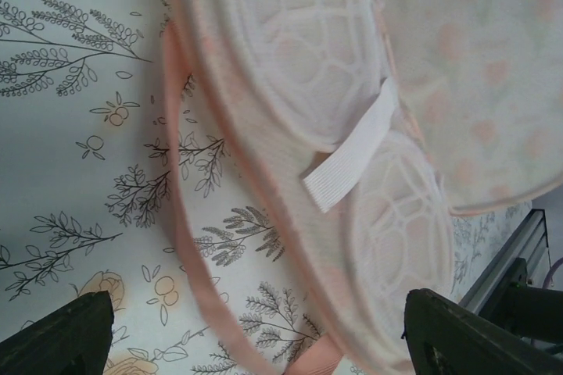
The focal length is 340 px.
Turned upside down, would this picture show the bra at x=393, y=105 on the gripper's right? no
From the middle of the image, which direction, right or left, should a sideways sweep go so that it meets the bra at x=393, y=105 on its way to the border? right
